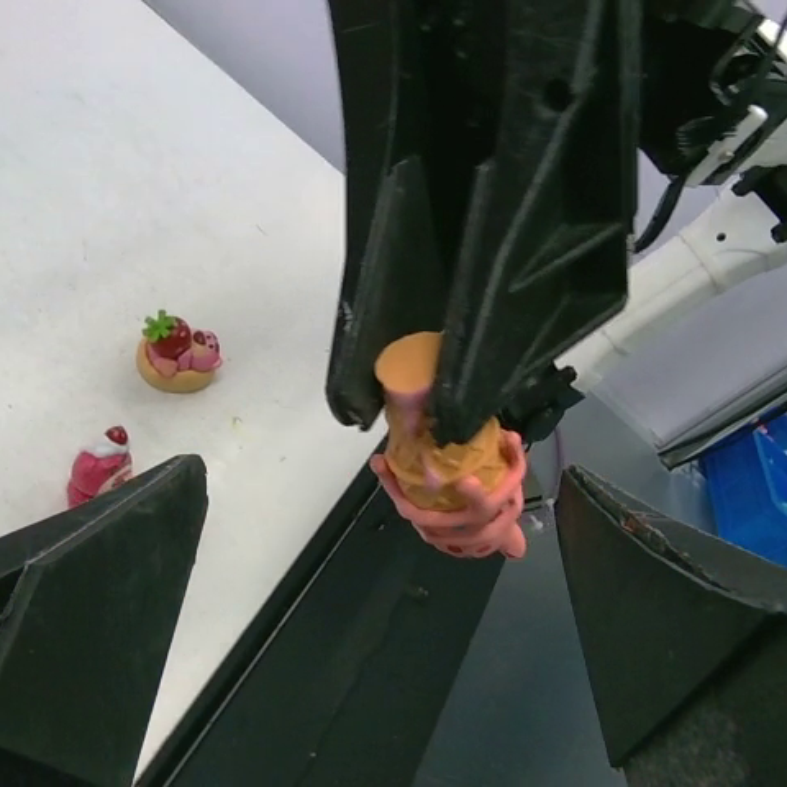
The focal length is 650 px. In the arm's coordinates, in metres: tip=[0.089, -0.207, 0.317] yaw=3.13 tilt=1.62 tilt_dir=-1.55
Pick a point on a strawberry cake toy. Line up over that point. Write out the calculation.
Strawberry cake toy: at (179, 359)
Spot straight below the gripper: (89, 756)
Offset right in the image ≈ -0.027 m (measured parallel to the ground, though from here the point appears right of the landing spot)
Offset up in the image ≈ 0.260 m
Image right, in the arm's axes = (cos(yaw), sin(yaw)) = (cos(3.13), sin(3.13)) = (-1.000, 0.012)
Image up, in the arm's axes = (-sin(yaw), cos(yaw)) = (-0.012, -1.000)
Move = offset right · image right + offset up · image up = -0.027 · (-1.000, 0.012) + 0.260 · (-0.012, -1.000) = (0.024, -0.260) m
New position = tip + move = (0.089, -0.207) + (0.024, -0.260) = (0.113, -0.467) m
Length of the move = √(0.024² + (-0.260)²) = 0.261 m
Lined up before moving (within 0.02 m)? 0.261 ≥ 0.02, so no
